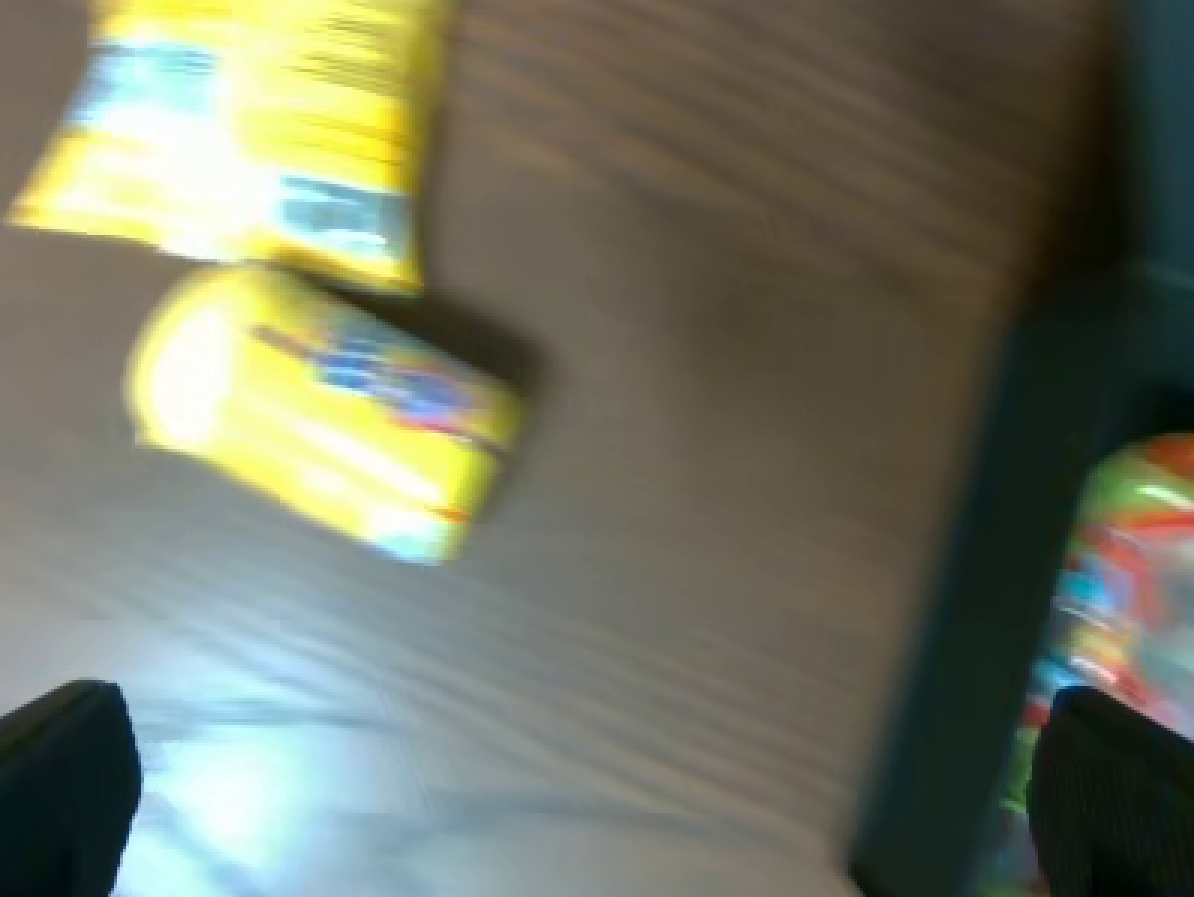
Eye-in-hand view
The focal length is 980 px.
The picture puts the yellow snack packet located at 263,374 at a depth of 26cm.
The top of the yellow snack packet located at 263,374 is 5cm above the table.
